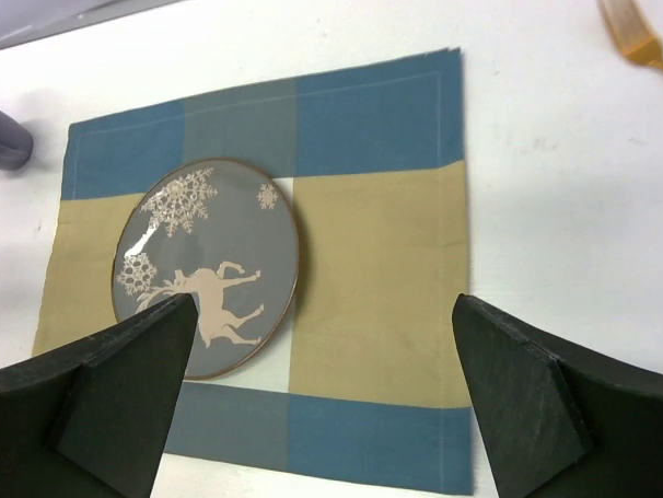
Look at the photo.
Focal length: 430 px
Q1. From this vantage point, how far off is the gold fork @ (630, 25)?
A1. 33 centimeters

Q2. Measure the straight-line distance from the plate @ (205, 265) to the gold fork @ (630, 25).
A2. 41 centimeters

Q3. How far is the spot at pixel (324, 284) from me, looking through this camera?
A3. 38 centimeters

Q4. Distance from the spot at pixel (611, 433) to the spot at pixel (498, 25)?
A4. 40 centimeters

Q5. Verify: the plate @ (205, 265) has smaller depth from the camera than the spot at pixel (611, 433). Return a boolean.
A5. false

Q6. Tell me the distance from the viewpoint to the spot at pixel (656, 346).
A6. 29 centimeters

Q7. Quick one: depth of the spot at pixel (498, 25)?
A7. 38 centimeters

